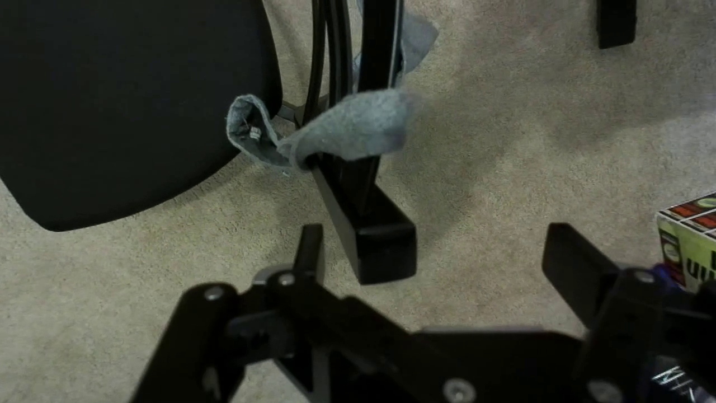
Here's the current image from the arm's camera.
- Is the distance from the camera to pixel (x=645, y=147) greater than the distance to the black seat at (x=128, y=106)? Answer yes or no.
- Yes
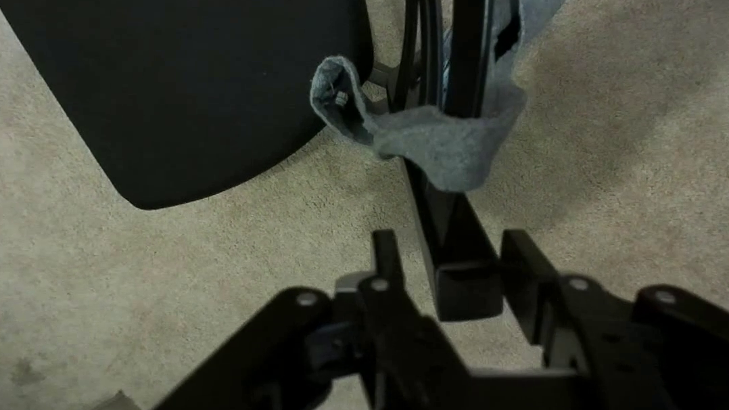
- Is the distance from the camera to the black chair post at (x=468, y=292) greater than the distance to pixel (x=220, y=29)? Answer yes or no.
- No
